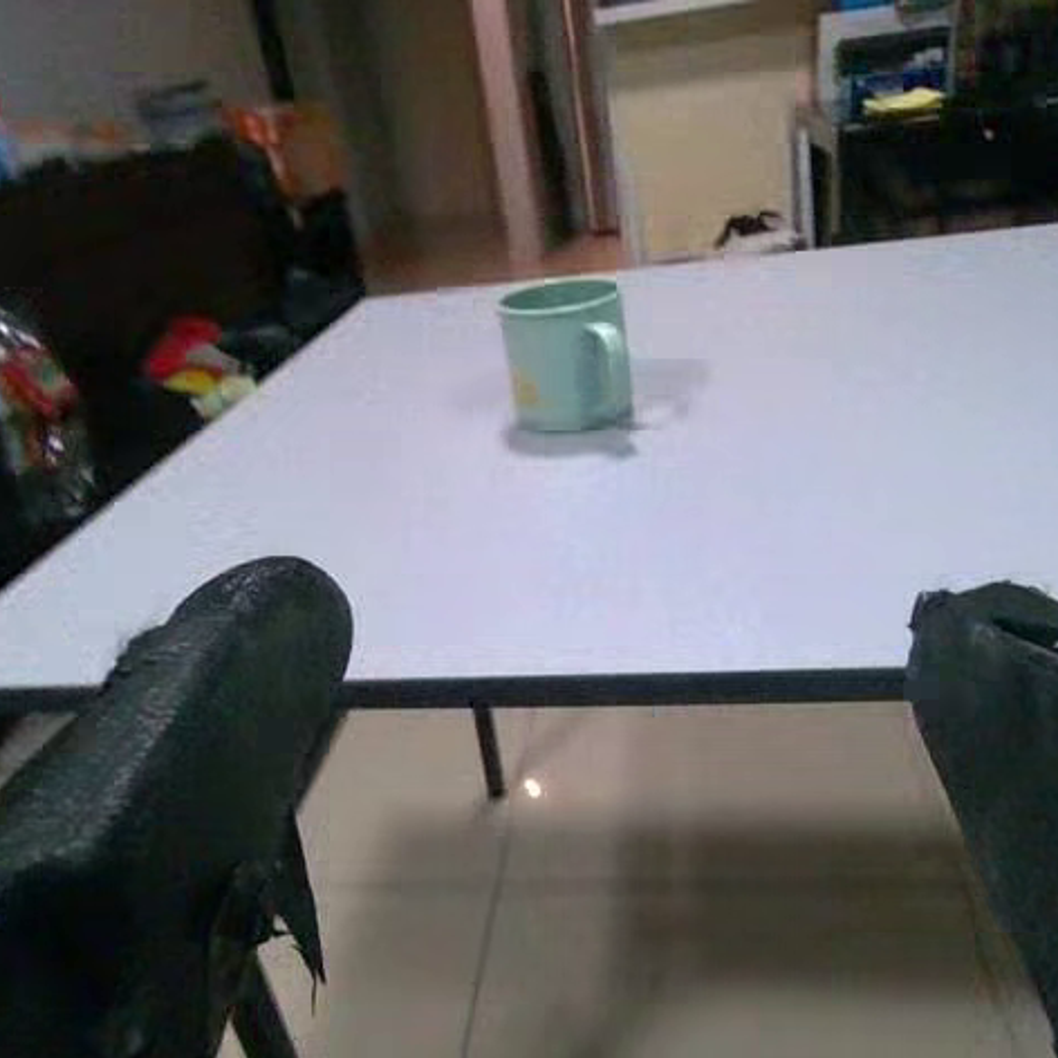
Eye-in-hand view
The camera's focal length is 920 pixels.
1. Measure the width of the mug from the image.
~0.071m
